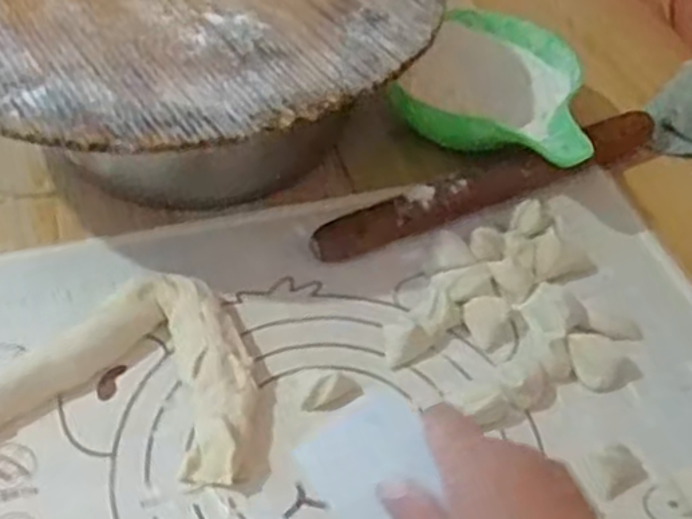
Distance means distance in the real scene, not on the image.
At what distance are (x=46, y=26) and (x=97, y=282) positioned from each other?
16.3 centimetres

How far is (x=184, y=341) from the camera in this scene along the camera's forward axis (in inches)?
19.81

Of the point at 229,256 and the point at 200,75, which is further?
the point at 229,256

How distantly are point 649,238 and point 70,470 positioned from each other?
411 millimetres

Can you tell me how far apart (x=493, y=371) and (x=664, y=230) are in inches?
7.87

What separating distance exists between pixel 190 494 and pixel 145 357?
9.9 centimetres

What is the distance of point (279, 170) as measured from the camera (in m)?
0.63

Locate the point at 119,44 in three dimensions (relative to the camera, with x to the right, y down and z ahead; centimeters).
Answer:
(-13.7, -12.9, 52.4)

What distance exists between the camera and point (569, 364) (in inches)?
20.69

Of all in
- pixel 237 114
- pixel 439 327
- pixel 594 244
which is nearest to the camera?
pixel 237 114

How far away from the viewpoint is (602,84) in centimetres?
76.3

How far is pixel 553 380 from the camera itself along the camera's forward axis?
20.64 inches

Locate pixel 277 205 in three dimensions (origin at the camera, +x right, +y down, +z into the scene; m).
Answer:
(-0.050, -0.039, 0.636)

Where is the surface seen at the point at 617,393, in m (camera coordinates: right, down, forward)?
(0.158, 0.079, 0.518)

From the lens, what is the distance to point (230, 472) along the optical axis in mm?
453

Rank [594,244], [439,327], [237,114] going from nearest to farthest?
[237,114] → [439,327] → [594,244]

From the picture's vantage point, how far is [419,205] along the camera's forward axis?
589mm

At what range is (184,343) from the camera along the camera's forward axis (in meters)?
0.50

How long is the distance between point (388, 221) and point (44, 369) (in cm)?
23.7

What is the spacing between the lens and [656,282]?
58.0 centimetres

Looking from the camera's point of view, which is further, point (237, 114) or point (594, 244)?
point (594, 244)

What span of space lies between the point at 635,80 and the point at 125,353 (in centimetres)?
49.7
